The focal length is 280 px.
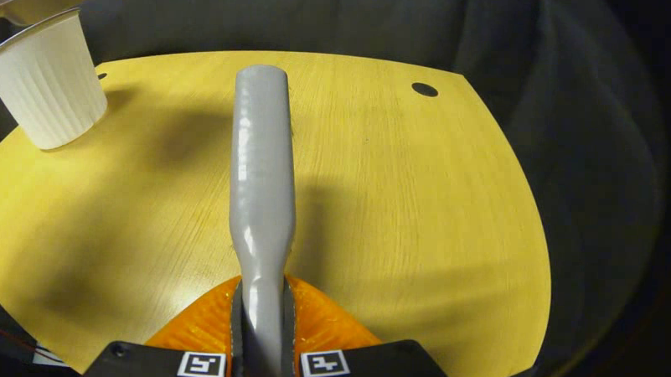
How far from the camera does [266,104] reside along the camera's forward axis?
13.0cm

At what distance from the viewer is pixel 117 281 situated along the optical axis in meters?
0.139

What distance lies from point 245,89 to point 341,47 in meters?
0.448

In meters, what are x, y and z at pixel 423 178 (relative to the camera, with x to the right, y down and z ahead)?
(0.084, -0.010, 0.251)

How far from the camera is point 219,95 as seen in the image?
30.9 cm

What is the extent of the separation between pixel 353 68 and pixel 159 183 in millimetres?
345

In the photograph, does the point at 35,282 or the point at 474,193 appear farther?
the point at 474,193

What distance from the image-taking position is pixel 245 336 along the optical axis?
0.090 meters

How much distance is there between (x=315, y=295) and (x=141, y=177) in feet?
0.660

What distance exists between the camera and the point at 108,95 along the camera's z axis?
0.999 feet

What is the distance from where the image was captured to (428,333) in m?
0.156

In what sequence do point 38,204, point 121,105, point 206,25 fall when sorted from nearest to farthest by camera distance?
point 38,204
point 121,105
point 206,25

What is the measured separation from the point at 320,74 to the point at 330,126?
5.67 inches

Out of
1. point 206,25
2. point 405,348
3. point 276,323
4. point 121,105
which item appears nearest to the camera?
point 405,348

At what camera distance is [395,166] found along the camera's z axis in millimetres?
256

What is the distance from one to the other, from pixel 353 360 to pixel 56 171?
0.346 meters

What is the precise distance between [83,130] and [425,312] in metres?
0.426

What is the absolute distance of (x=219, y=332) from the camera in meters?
0.077

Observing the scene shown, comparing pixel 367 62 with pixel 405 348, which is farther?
pixel 367 62

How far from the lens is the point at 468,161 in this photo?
28.3cm

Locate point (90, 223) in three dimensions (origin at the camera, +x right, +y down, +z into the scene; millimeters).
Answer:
(-201, 34, 162)

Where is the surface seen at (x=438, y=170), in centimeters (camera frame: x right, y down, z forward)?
(10.4, -2.0, 26.3)
